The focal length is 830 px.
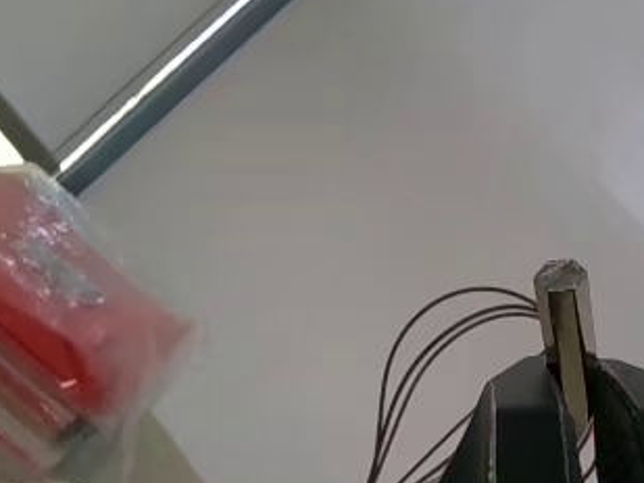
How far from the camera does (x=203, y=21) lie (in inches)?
40.59

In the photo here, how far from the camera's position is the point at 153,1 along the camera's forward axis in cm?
103.9

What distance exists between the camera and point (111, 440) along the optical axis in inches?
21.21

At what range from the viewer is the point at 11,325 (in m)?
0.46

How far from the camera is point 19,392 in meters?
0.47

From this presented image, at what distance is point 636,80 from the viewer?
82.9cm

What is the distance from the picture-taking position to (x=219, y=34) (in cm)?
101.8

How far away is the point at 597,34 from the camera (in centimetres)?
85.8

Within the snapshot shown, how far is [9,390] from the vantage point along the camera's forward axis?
1.530ft
